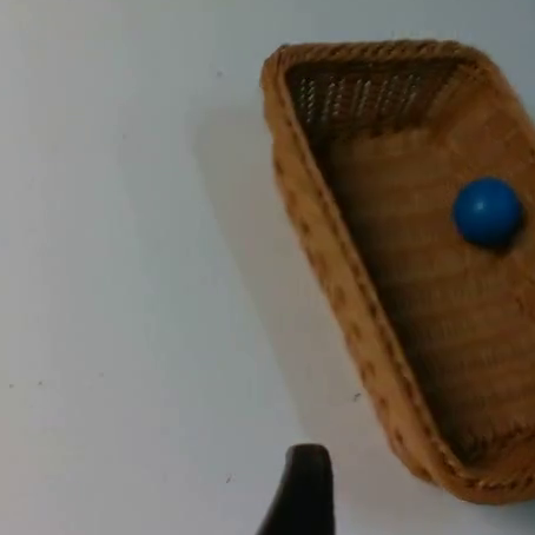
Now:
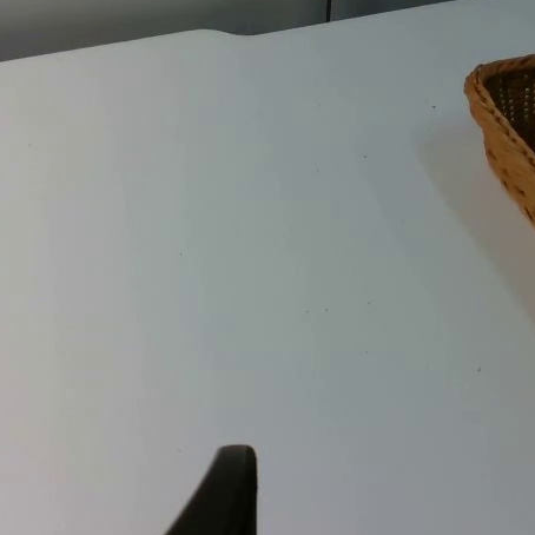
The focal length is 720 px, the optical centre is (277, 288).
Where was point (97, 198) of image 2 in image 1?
out of view
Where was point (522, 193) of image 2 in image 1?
[307, 231]
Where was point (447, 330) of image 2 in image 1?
[194, 415]
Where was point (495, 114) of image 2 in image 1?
[293, 128]
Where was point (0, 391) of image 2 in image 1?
out of view
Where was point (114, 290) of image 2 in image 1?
out of view
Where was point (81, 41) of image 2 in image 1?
out of view
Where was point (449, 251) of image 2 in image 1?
[212, 295]
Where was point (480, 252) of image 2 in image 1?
[248, 301]
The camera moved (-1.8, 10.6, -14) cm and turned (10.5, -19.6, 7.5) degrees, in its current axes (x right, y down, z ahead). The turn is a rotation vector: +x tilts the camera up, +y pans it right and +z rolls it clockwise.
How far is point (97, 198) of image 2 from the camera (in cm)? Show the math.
Match in image 1: out of view, so can't triangulate
Depth ≈ 59.5 cm
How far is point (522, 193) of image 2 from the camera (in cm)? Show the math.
Match in image 1: (307, 231)
Lens distortion: small
Corrected for the turn = (307, 231) rotated by (-10.5, 19.6, -7.5) degrees = (568, 344)
Shift in y = 344 - 193 = 151 px
Pixels from centre = 344 - 288 = 56 px
Depth = (focal length * move down - pixels from centre * move ahead) / shift = (720 * 10.6 - 56 * (-14)) / 151 = (7632 - (-784)) / 151 = 8416 / 151 = 55.7 cm
